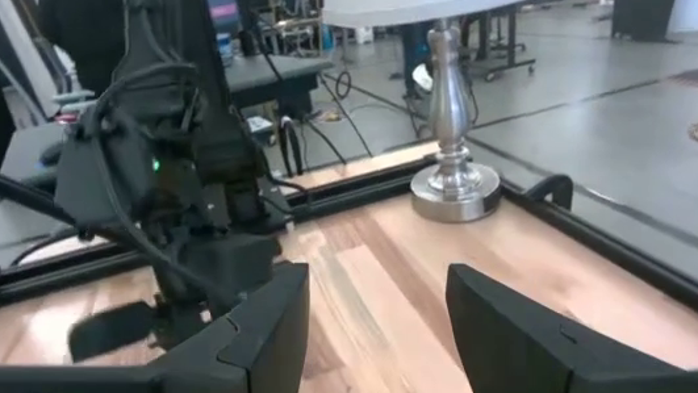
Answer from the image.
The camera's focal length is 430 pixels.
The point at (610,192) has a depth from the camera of 88.8 inches.
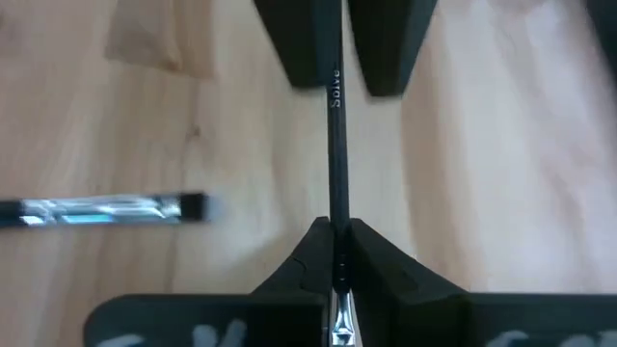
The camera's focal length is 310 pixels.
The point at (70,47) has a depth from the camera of 4.1 inches.
